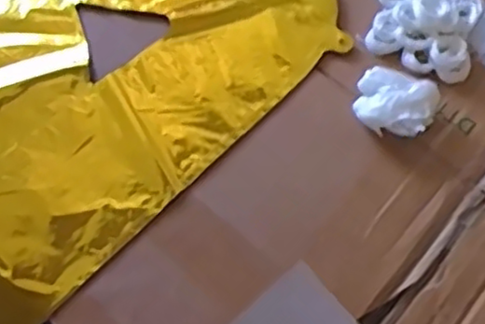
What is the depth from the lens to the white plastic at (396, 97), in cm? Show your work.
Opposite edges: (352, 104), (440, 104)
Physical span parallel to the image plane: about 6.1 cm
Span in pixels = 440 - 352 = 88 px
Focal length: about 680 px
Distance = focal length * physical span / span in pixels = 680 * 6.1 / 88 = 47.1 cm
